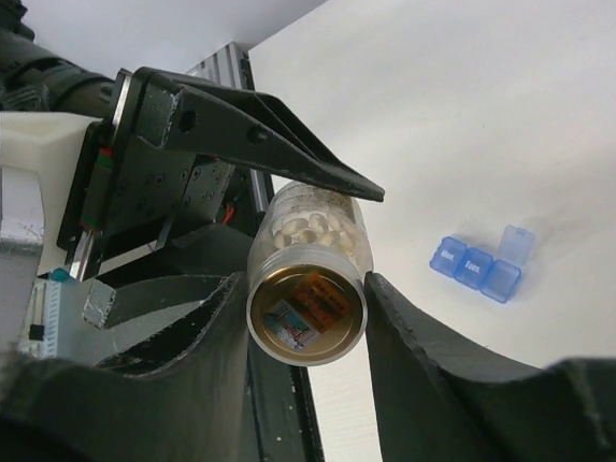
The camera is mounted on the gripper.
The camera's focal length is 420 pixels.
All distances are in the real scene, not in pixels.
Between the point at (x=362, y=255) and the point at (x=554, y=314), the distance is 329 millimetres.
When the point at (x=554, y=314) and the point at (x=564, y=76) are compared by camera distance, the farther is the point at (x=564, y=76).
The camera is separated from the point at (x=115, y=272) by 165 millimetres.
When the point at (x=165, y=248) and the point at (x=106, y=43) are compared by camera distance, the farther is the point at (x=106, y=43).
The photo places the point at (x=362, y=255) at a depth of 166 millimetres.
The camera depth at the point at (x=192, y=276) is 184 millimetres.
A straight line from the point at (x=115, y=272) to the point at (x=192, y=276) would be 32 millimetres long.
